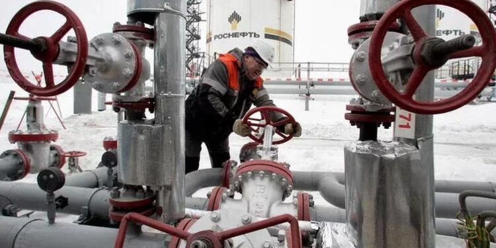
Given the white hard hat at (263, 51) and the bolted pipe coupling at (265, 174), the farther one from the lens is the white hard hat.
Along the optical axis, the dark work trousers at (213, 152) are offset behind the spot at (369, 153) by 256 cm.
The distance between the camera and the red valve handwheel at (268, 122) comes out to 374 cm.
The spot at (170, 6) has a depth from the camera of 244 cm.
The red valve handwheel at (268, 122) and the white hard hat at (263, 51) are 62 cm apart.
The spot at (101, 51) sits 226 cm from the camera.
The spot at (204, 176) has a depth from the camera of 386 cm.
